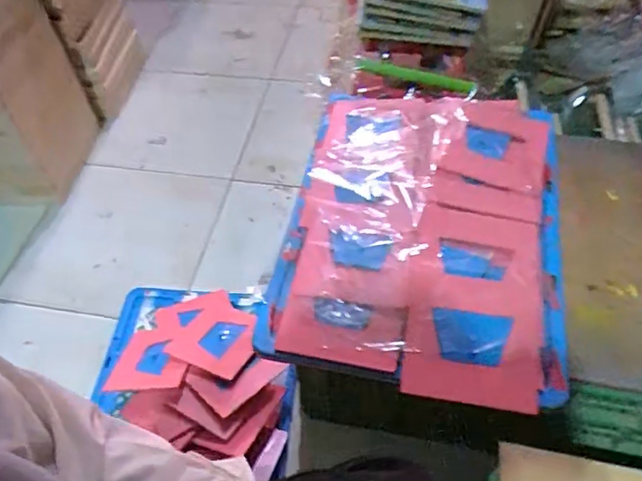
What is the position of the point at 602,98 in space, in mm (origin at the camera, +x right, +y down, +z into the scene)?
(607, -308, 1160)

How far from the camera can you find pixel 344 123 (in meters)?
0.86

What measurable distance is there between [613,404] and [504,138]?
37.0 centimetres

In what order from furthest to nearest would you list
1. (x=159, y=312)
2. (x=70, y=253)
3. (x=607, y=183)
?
(x=70, y=253) → (x=159, y=312) → (x=607, y=183)

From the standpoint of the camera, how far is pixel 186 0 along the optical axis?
1807 mm

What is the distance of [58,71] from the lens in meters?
1.20

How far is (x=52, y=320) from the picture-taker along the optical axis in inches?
41.06

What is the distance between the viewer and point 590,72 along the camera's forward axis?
4.375 ft

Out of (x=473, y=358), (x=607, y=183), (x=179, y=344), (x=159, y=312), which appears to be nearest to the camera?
(x=473, y=358)

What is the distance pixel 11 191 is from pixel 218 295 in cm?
55.0

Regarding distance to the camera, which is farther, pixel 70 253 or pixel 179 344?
pixel 70 253

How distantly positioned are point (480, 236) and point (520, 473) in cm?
26.8

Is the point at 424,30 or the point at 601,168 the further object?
the point at 424,30

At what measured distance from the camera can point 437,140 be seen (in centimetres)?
75.2

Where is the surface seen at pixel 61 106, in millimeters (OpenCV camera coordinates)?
(-639, -331, 1280)

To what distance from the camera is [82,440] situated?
0.32 metres

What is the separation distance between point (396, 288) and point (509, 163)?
0.25m

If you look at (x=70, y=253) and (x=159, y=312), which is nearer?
(x=159, y=312)

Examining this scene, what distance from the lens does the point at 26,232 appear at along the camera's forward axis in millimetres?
1254

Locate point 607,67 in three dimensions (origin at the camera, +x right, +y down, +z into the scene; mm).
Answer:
(703, -426, 1322)

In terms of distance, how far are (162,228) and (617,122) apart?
107.3 cm

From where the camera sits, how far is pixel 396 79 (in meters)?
0.96

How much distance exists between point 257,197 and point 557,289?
738 mm
